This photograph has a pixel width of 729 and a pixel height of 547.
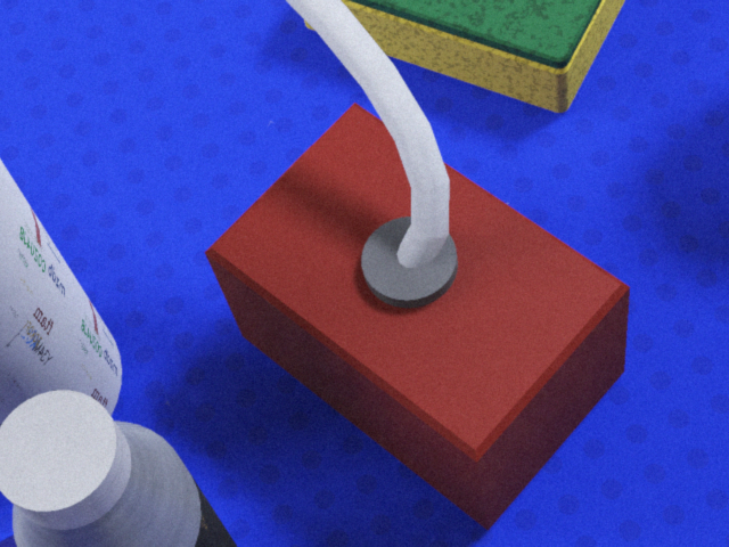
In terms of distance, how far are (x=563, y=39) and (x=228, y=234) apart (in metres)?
0.137

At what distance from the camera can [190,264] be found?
0.506m

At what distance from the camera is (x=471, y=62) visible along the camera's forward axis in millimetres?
513

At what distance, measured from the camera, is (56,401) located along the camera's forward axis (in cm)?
34.5

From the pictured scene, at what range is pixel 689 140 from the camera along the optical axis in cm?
50.5

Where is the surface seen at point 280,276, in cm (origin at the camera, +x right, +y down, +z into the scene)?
(-2.4, 0.1, 42.9)

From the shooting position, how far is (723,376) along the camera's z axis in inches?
18.19

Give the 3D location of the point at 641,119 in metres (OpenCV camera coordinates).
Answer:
(0.097, -0.054, 0.511)

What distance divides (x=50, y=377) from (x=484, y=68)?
7.38 inches

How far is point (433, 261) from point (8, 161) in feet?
0.641

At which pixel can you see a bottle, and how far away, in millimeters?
[97,480], 334 millimeters

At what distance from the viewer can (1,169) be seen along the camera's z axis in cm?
38.7

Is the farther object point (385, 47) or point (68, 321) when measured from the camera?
point (385, 47)

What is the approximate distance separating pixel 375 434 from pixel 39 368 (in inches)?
4.15

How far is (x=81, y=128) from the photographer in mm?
540

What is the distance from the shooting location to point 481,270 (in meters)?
0.421
